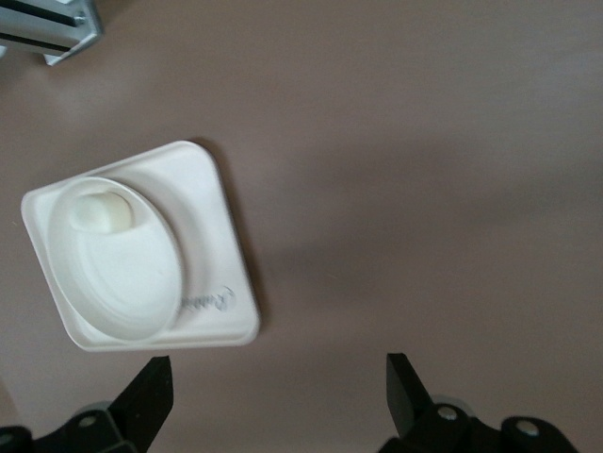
the tray at (212, 217) z-depth: 15 in.
range to pixel (517, 252): 11 in.
Distance (pixel (517, 252), the tray at (212, 217)): 11 in.
more distant of pixel (90, 159) / pixel (174, 75): Pixel (90, 159).
distance from pixel (174, 75) to pixel (575, 41): 13 in.
sensor-to-pixel (142, 420) distance: 5 in.
pixel (266, 66) to pixel (379, 265) straight line: 8 in.
